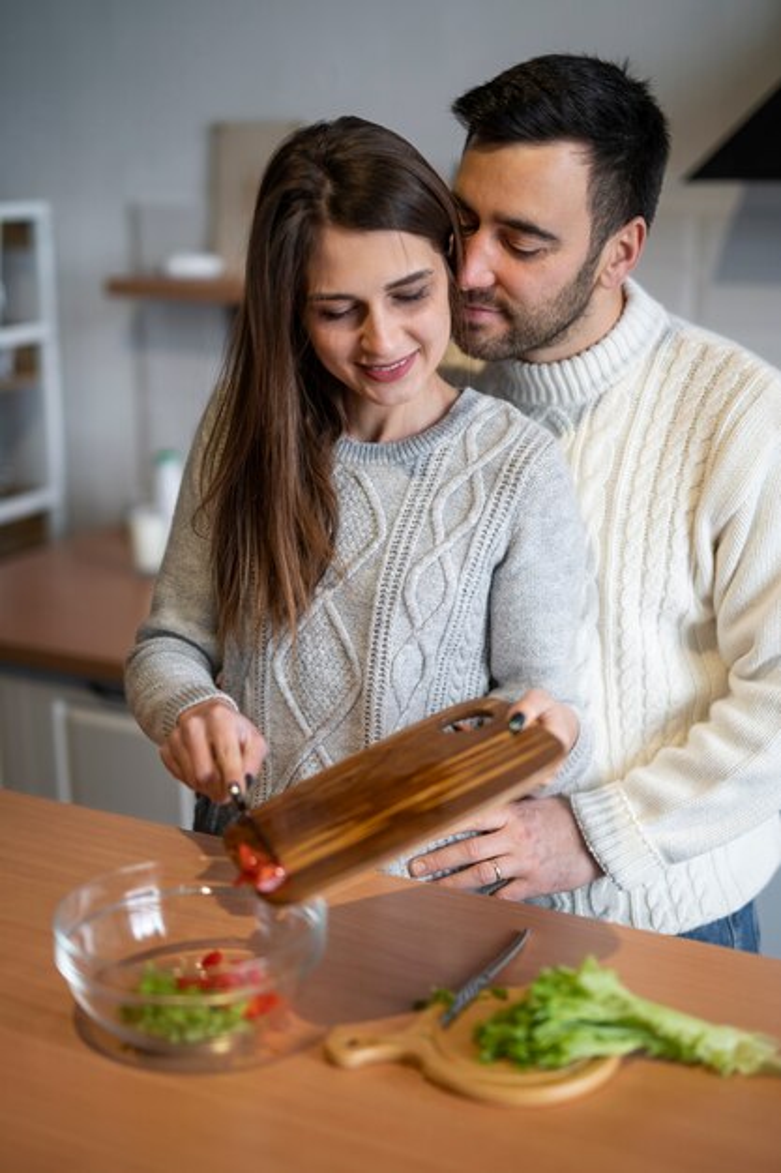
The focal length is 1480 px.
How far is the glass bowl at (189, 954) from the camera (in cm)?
104.1
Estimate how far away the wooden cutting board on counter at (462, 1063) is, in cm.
95.0
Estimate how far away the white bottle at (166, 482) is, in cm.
296.1
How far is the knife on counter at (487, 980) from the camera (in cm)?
103.6
